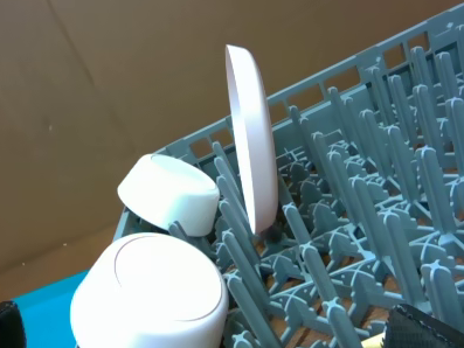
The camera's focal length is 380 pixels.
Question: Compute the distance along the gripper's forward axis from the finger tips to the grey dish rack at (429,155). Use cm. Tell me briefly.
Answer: About 18.3 cm, forward only.

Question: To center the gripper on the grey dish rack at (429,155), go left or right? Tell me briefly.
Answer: Confirmed: right.

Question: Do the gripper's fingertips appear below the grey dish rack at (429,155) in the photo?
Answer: Yes.

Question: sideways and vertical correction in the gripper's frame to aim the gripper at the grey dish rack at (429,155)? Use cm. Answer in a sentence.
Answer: Go 16.1 cm right and 2.2 cm down.

